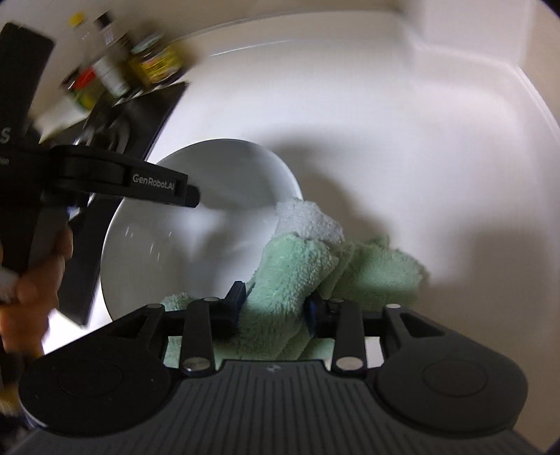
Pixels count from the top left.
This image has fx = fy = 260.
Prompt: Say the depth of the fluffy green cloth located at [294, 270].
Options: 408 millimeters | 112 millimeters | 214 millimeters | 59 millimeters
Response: 112 millimeters

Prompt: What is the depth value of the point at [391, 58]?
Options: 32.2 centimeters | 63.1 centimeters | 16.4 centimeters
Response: 32.2 centimeters

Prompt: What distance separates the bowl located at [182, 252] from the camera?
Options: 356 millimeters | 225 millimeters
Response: 225 millimeters

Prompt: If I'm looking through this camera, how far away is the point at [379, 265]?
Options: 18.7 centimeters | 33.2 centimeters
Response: 18.7 centimeters

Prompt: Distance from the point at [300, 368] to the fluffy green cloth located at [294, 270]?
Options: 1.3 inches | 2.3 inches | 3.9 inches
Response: 2.3 inches

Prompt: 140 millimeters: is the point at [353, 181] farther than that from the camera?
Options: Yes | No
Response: Yes

